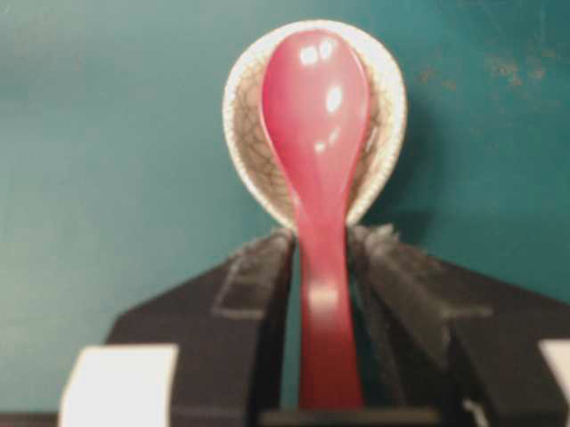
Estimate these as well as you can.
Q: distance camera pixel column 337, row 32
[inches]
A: 8.3 in
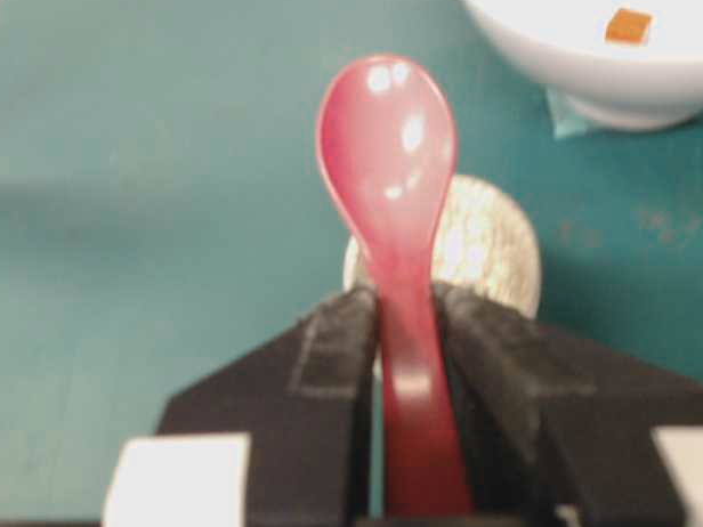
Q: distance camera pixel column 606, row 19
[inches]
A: 12.5 in
